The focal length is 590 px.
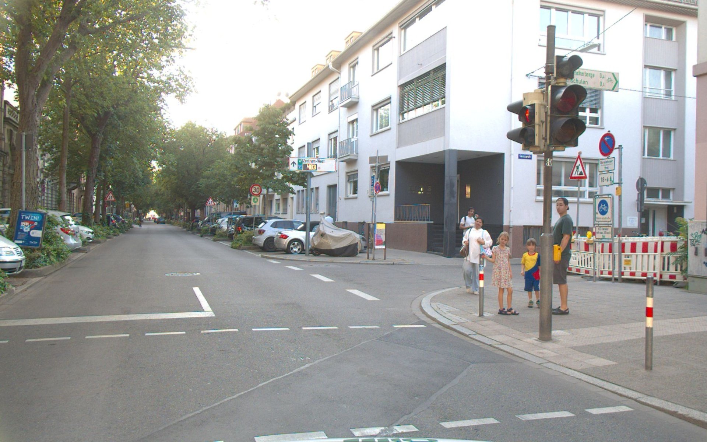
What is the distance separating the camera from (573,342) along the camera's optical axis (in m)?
7.54

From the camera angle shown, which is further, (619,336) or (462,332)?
(462,332)

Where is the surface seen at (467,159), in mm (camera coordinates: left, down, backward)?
(-4878, -2510, -26871)

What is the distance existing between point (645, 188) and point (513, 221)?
24.8ft

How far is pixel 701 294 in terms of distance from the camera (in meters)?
11.6

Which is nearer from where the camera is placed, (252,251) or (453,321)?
(453,321)

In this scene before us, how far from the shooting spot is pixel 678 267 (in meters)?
13.7

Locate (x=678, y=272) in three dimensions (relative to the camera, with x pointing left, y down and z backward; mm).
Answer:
(-7309, 1188, -13613)

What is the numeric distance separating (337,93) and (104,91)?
50.2 ft

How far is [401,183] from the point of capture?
28.3 metres

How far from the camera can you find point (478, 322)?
8915 mm

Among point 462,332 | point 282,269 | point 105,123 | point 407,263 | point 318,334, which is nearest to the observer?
point 318,334

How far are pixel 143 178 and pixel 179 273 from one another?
3440cm

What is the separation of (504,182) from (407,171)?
5.63 meters

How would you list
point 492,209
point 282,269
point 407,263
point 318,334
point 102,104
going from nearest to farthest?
point 318,334, point 282,269, point 407,263, point 492,209, point 102,104

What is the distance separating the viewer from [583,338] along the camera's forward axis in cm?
778

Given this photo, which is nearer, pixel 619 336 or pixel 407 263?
pixel 619 336

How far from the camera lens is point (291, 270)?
1617 cm

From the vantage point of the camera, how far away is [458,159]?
26944mm

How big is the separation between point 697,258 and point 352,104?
79.0ft

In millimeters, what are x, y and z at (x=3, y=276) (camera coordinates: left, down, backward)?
(6399, 1009, -10686)

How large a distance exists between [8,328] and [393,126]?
881 inches

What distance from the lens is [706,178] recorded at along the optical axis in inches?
498
